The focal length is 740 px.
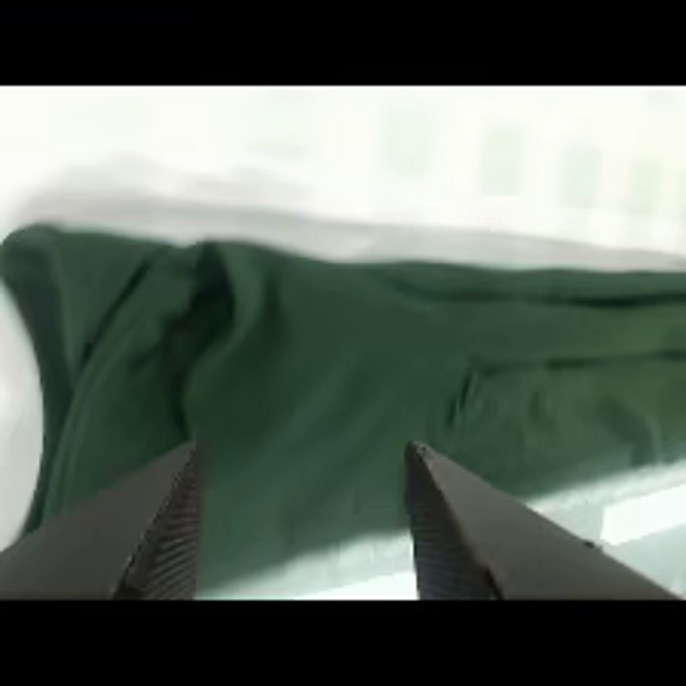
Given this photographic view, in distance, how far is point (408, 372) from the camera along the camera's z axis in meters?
0.384

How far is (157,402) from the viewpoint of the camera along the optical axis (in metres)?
0.318

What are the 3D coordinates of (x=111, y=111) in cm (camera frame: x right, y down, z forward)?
(-8.1, -9.4, 28.6)

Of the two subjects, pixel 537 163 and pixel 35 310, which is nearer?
pixel 35 310

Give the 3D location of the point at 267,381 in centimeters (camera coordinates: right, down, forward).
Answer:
(-2.4, 1.2, 34.1)

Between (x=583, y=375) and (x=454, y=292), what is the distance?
12.8 cm

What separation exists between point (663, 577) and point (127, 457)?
511 mm

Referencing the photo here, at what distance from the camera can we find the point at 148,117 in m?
0.295

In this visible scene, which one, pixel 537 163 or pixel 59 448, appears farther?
pixel 537 163

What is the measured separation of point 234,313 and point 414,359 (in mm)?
107

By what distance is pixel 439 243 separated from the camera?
40.8cm

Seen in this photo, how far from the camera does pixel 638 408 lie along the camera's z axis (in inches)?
20.08

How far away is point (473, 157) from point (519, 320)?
97 millimetres

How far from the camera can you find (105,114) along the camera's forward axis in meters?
0.285

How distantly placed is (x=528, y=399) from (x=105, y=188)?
273 mm

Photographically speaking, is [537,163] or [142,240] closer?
[142,240]

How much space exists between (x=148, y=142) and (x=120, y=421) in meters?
0.116

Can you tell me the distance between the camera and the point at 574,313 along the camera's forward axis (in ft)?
1.521

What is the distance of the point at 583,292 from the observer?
1.562 ft

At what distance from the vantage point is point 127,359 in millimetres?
305

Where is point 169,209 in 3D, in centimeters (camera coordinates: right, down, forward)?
(-6.3, -6.1, 31.1)
